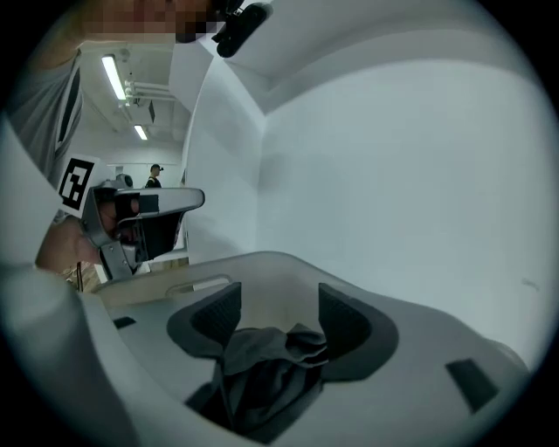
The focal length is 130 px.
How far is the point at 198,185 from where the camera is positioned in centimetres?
27.8

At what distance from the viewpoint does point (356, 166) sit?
0.178 metres

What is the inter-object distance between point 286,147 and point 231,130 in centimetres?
15.6

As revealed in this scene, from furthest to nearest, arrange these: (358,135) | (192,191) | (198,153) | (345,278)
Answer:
(198,153) > (345,278) > (358,135) > (192,191)

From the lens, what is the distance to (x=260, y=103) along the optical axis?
0.316 meters

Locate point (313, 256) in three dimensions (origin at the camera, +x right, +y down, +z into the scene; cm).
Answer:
(6.9, 7.0, 26.1)

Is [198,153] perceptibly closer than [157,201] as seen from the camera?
No

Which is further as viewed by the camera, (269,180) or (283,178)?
(269,180)

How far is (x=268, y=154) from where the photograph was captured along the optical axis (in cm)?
33.7

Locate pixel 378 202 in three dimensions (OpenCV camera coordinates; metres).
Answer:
(0.141, -0.028, 0.161)

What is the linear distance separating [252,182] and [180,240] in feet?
1.870

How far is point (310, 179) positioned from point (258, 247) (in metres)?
0.264

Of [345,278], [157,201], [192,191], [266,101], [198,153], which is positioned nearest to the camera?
[157,201]

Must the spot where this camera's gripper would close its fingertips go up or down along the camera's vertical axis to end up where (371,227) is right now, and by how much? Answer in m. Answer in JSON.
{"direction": "up", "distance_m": 0.045}

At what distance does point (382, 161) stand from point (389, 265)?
151 millimetres

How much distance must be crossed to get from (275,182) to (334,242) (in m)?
0.203

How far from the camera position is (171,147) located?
371.9cm

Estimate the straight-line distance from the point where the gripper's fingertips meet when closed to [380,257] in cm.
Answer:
16.6

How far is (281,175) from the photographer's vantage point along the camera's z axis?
12.10 inches

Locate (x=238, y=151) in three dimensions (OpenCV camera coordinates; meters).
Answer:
(-0.108, -0.189, 0.320)

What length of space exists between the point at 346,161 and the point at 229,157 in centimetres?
27.4

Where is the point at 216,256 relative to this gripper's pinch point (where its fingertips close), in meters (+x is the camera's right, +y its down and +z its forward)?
(-0.171, 0.043, 0.238)

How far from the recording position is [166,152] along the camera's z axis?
3674 mm

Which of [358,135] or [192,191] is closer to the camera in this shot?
[192,191]

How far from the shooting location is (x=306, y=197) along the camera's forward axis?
0.856 feet

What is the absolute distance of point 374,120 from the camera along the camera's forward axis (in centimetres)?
14.3

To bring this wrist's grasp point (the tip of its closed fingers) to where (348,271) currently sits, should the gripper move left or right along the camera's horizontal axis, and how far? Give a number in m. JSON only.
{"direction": "right", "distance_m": 0.126}
